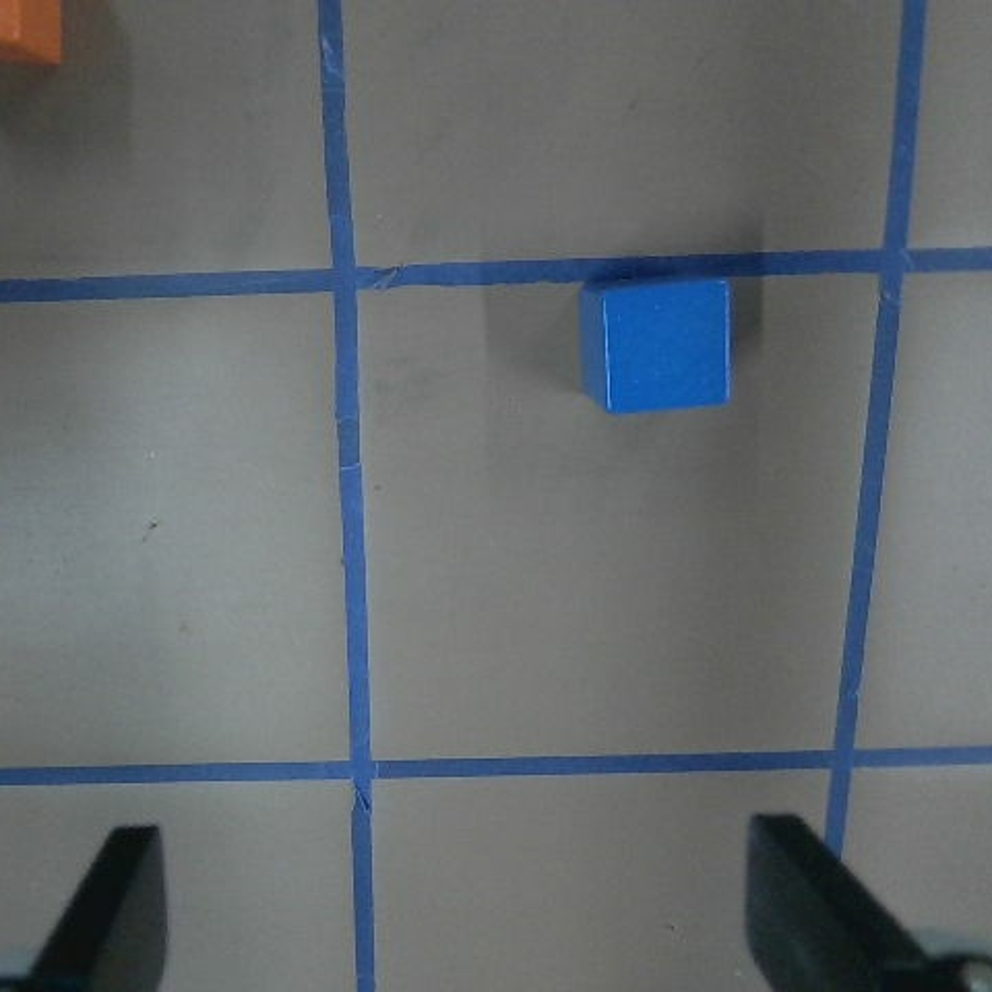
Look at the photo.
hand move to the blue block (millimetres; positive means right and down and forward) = [94, -97, 227]
